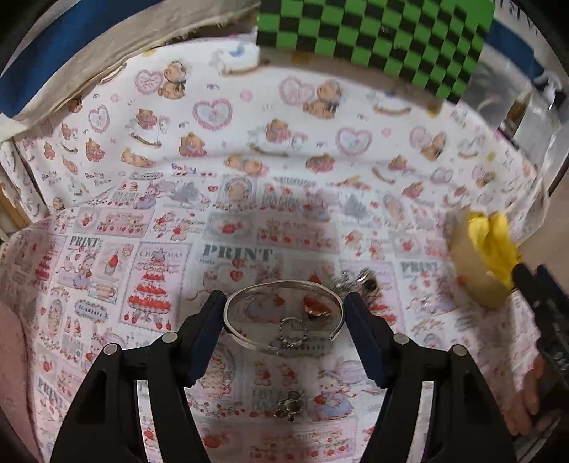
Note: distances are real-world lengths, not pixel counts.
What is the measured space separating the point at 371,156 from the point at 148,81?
228 mm

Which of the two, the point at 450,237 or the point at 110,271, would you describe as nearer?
the point at 110,271

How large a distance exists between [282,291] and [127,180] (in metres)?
0.221

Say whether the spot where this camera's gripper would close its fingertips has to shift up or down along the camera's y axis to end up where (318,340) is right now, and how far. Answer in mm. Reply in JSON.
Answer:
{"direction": "down", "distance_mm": 36}

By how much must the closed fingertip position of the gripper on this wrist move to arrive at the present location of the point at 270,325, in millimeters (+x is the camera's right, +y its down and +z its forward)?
(-8, 25, 9)

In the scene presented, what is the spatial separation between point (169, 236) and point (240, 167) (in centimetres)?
10.6

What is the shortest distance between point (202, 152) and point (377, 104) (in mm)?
174

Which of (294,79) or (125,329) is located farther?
(294,79)

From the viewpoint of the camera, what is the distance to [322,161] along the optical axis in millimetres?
212

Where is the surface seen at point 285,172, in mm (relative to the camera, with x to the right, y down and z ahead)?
(2, -72, 232)

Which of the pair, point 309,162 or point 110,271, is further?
point 309,162

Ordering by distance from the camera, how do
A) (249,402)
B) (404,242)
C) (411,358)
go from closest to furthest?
(411,358), (249,402), (404,242)

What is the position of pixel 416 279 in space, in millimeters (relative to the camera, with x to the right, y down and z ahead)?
(129, 40, 179)

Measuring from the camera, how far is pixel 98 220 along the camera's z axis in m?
0.172

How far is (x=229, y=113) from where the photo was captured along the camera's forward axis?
165mm

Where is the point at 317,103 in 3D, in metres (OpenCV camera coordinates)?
(0.029, -0.114, 0.160)

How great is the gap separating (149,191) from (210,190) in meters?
0.072

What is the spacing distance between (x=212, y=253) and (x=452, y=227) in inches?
11.77

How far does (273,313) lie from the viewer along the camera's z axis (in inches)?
5.71

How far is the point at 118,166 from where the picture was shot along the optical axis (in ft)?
0.652

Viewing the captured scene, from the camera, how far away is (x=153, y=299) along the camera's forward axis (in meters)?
0.138

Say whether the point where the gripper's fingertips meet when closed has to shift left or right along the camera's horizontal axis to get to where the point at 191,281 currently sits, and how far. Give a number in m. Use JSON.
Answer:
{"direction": "left", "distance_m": 0.067}

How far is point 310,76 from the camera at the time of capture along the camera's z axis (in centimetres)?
13.9

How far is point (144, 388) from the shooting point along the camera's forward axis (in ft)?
0.327

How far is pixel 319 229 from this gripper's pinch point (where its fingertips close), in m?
0.085

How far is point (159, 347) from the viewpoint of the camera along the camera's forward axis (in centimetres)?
6.3

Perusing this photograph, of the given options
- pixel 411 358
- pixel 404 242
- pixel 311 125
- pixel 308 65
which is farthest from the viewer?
pixel 404 242
